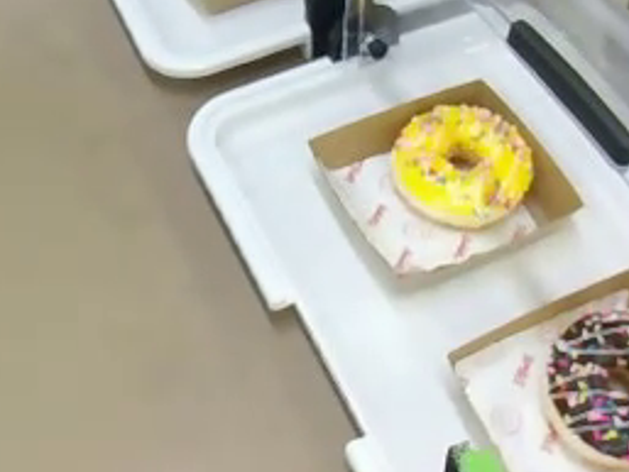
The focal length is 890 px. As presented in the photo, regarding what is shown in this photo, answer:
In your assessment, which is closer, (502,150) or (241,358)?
(241,358)

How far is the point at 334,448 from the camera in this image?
0.51 meters

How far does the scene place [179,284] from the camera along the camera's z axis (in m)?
0.58

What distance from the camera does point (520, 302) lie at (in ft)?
1.83

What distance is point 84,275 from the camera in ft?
1.91

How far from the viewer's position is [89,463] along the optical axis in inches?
19.87

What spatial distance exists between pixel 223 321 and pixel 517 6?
0.868 ft

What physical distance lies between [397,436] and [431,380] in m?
0.04

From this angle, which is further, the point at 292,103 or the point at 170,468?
the point at 292,103

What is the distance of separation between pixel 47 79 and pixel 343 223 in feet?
0.92

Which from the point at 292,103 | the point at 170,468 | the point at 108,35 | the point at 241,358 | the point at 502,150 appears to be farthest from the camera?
the point at 108,35

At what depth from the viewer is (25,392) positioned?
53.0 cm

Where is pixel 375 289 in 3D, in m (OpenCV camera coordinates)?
(0.039, 0.034, 0.565)

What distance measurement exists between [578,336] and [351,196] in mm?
185

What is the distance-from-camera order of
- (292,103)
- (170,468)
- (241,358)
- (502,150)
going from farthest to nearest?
(292,103), (502,150), (241,358), (170,468)

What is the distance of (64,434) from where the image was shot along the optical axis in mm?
515

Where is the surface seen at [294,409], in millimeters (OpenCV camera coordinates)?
(-10, 104, 527)

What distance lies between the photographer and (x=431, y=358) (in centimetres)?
53.7

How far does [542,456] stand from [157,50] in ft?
1.35

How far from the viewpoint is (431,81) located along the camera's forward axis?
66.3 cm

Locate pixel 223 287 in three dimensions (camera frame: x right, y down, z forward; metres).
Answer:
(-0.058, 0.034, 0.576)

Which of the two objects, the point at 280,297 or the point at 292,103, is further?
the point at 292,103

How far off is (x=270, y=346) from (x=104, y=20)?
347mm
